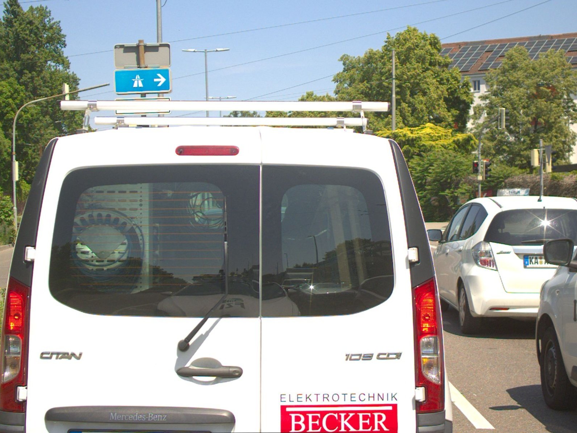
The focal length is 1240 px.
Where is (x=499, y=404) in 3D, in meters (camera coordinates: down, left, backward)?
(1.38, -1.56, -9.17)

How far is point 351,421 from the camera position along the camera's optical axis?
4405mm

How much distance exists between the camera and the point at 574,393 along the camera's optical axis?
8.48 metres

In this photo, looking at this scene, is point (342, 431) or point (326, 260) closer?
point (342, 431)

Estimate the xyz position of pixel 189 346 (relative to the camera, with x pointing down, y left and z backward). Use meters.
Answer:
(0.46, 0.35, -4.40)

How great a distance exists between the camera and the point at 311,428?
4.40 m

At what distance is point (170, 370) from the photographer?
442cm

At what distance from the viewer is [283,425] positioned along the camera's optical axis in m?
4.42

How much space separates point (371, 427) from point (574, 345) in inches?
168

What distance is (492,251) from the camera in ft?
42.4

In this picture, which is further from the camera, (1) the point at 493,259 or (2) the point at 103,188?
(1) the point at 493,259

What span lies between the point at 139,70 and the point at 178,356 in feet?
73.0

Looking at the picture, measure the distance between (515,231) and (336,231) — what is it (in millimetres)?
8927

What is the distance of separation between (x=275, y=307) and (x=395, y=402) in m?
0.55

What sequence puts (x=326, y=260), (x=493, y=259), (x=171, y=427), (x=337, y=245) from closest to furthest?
(x=171, y=427), (x=337, y=245), (x=326, y=260), (x=493, y=259)

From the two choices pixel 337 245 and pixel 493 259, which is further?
pixel 493 259

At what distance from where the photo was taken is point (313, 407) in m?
4.39

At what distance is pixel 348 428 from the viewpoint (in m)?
4.43

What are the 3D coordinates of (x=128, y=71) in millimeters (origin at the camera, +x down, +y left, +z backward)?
(-3057, 3409, -26210)

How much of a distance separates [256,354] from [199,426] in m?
0.32

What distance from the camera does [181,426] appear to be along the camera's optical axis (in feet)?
14.2

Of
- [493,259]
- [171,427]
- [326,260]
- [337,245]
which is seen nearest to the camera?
[171,427]

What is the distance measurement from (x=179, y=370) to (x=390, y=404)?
29.9 inches
